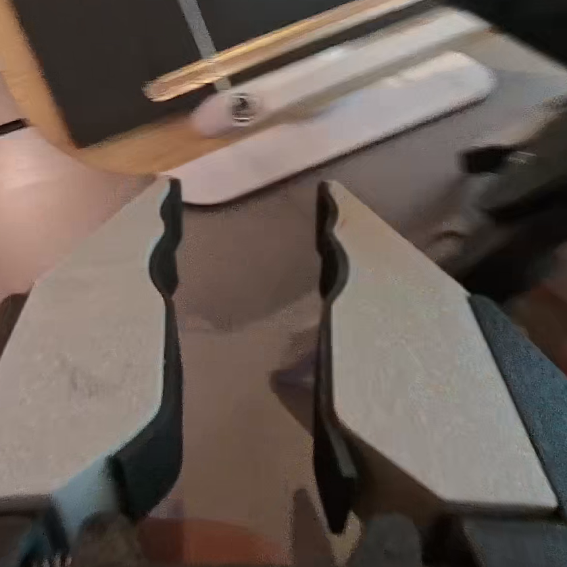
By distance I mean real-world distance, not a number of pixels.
Compute the norm of the vector from the spot at [35, 249] to the spot at [97, 432]. -> The distance is about 0.264 m.
Next, the distance between the spot at [25, 263] and the spot at [124, 80]. -> It's about 0.143 m.
If I'm looking through this camera, how far away is the spot at [97, 432]? -> 0.071 m.
The spot at [25, 263] and the spot at [17, 187]: which is further from the camera? -> The spot at [17, 187] is farther.
The spot at [6, 104] from the spot at [17, 187], distance? -> The distance is about 0.121 m.
From the camera, how far is the spot at [139, 242]? -> 0.104 m from the camera.
Guess how far the spot at [124, 80] is from the lens. -> Estimated at 0.203 m.
